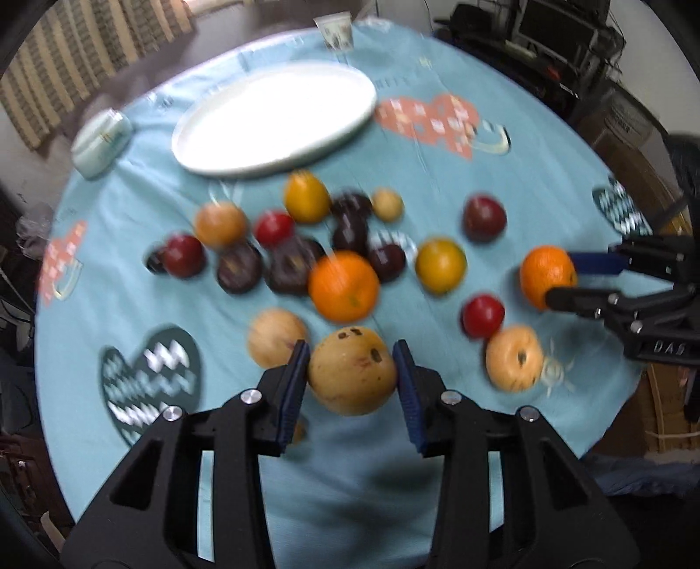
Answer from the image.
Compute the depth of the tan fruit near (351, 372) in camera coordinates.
3.7 inches

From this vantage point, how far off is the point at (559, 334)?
6.6 inches

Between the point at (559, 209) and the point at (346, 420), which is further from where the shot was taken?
The point at (559, 209)

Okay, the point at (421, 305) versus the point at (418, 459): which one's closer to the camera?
The point at (418, 459)

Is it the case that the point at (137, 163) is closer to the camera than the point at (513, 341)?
No

